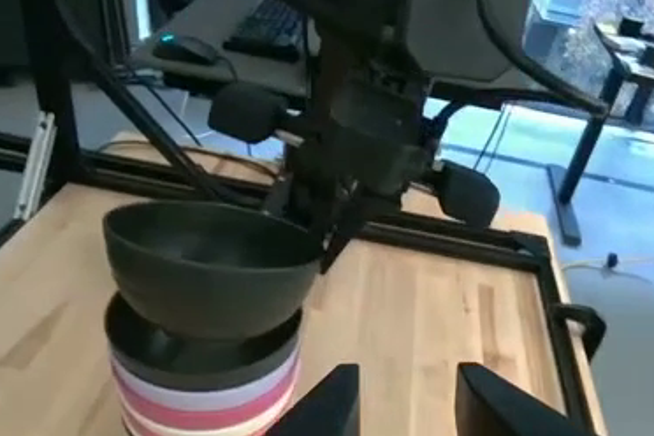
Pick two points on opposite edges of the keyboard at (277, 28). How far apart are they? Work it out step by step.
True size ≈ 13.9 cm
Opposite edges: (242, 22), (301, 33)
Size in pixels = √((301 − 242)² + (33 − 22)²) = 60 px
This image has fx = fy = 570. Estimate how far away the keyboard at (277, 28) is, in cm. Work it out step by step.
Distance = focal length × true size / size in pixels = 570 × 13.9 / 60 = 132.1 cm
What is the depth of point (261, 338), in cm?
41.9
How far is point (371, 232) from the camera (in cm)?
86.8
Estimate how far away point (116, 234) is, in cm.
37.1
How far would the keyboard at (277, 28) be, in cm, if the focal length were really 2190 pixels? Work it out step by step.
Distance = focal length × true size / size in pixels = 2190 × 13.9 / 60 = 507.4 cm
